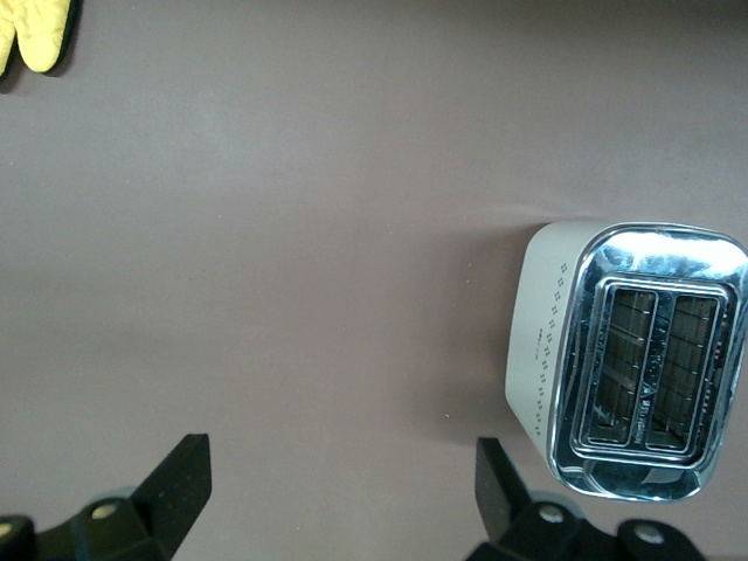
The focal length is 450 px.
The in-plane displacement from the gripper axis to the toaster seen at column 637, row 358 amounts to 9.6 inches right and 1.3 inches down.
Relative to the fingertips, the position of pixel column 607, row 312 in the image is higher.
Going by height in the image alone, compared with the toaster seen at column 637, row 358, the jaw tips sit lower.
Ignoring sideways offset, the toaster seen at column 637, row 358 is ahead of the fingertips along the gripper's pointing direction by 9.0 inches.
